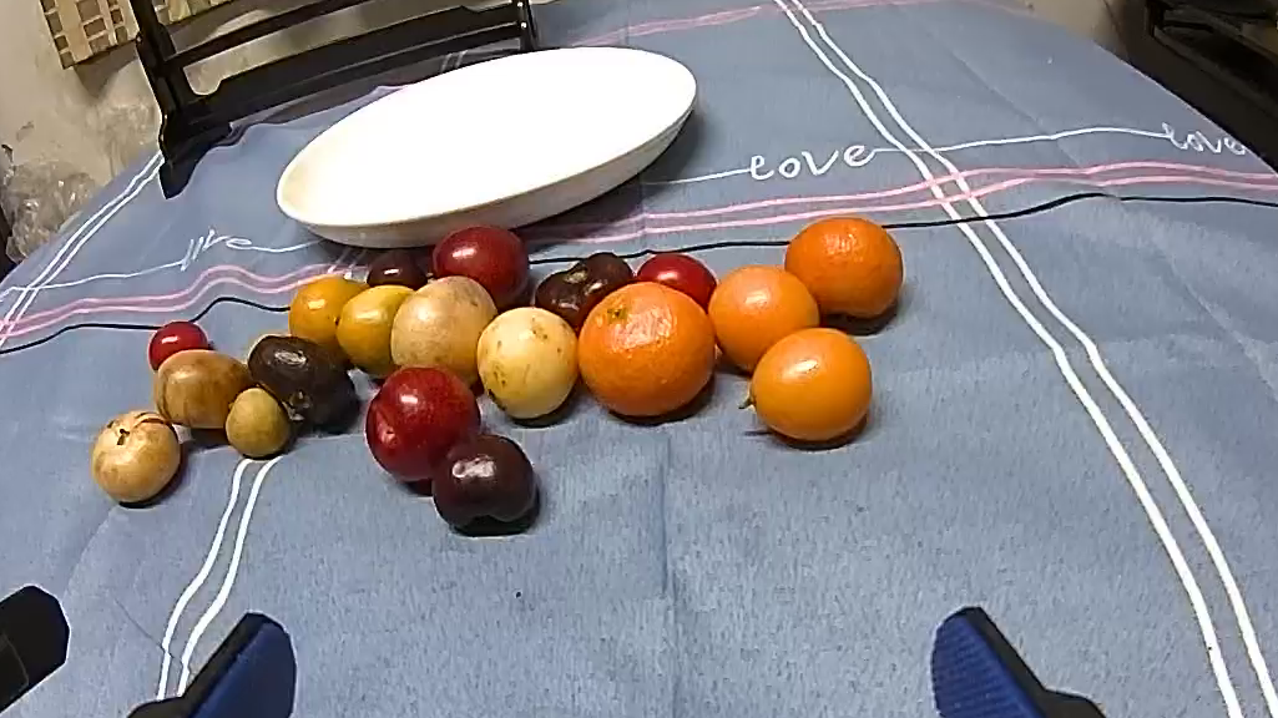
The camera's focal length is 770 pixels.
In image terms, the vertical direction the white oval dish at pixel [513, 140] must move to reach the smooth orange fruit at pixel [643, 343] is down.
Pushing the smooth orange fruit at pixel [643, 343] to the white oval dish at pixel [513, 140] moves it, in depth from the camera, farther
